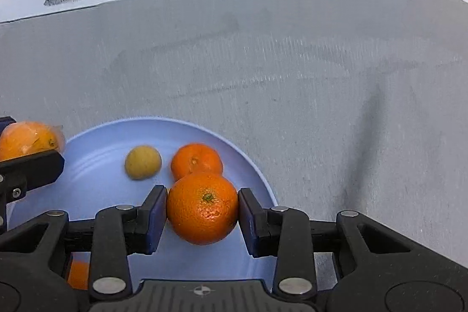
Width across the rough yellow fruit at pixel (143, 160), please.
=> 2.9 centimeters.
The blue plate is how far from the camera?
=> 24.8 centimeters.
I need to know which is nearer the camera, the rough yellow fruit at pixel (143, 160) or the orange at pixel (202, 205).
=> The orange.
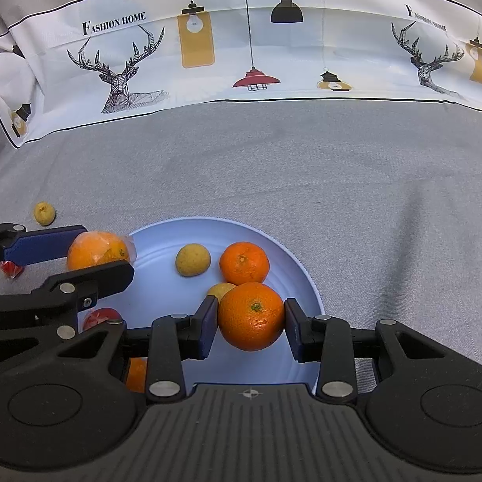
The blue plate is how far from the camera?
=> 23.5 centimeters.
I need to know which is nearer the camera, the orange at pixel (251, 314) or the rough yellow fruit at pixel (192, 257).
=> The orange.
